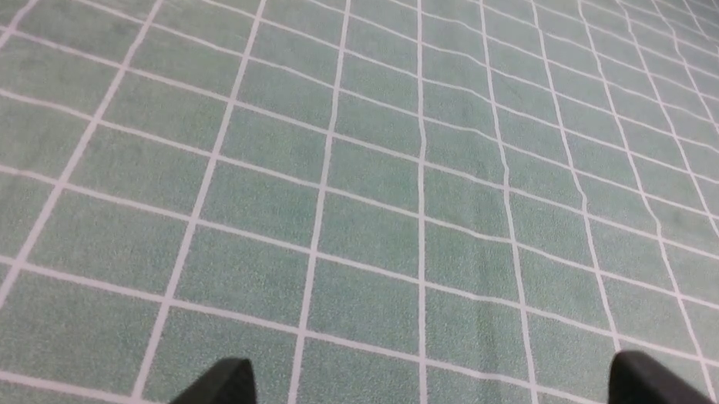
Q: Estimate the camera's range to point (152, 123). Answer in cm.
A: 30.8 cm
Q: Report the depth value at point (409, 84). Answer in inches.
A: 15.7 in
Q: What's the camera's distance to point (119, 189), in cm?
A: 27.7 cm
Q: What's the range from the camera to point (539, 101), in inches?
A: 17.1 in
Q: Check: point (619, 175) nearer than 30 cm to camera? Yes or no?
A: no
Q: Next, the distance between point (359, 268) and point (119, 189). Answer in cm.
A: 9.9 cm
